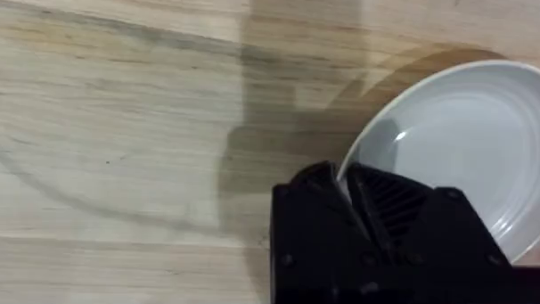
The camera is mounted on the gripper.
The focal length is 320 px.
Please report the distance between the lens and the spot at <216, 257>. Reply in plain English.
In this image, the depth of the spot at <216, 257> is roughly 8.9 inches.
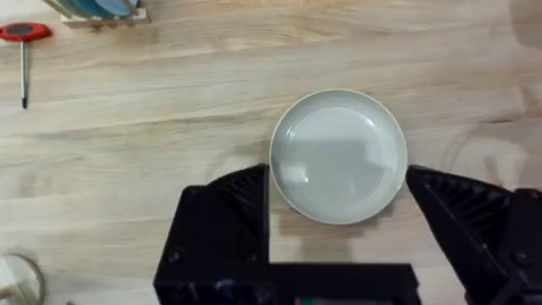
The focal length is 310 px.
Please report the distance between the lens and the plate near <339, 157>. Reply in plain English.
In this image, the depth of the plate near <339, 157> is roughly 16.5 inches.
